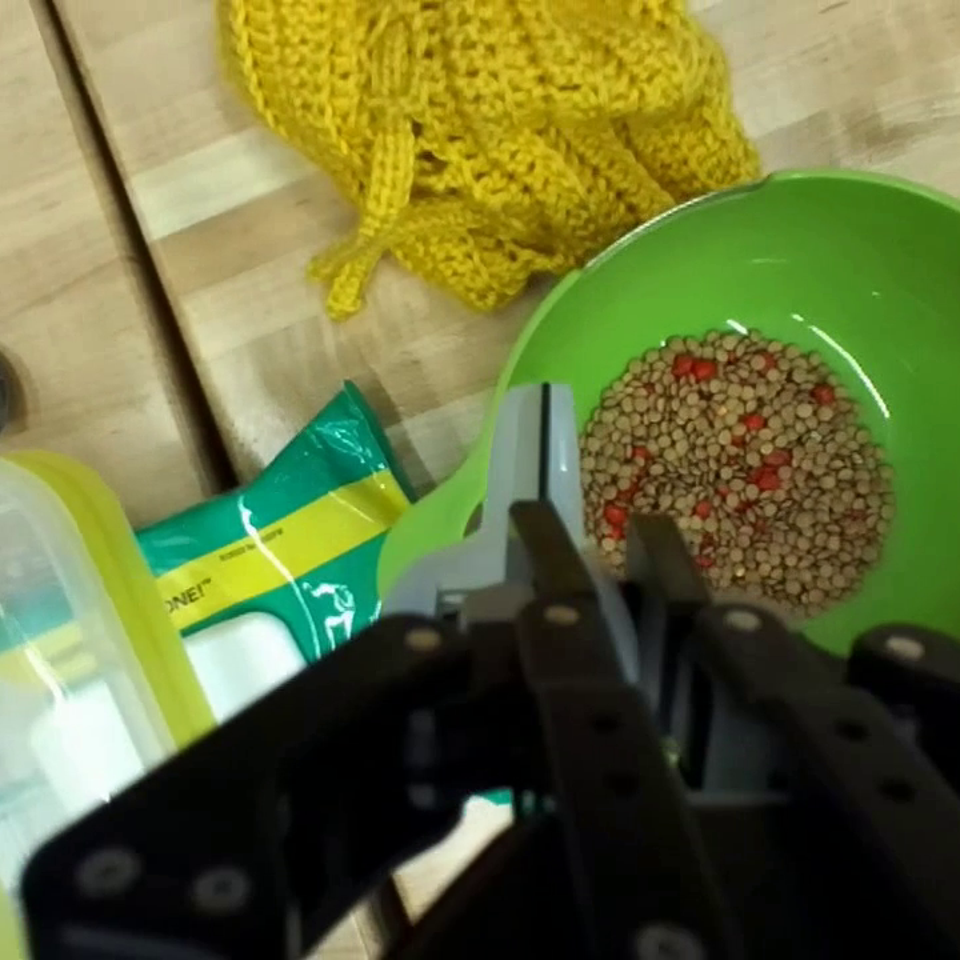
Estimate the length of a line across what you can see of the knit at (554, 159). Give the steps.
Actual size: about 15.9 cm
Edges: (311, 159), (756, 159)
Apparent size = 756 - 311 = 445 px
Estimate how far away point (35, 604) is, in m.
0.36
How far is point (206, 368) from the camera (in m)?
0.40
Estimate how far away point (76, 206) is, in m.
0.40
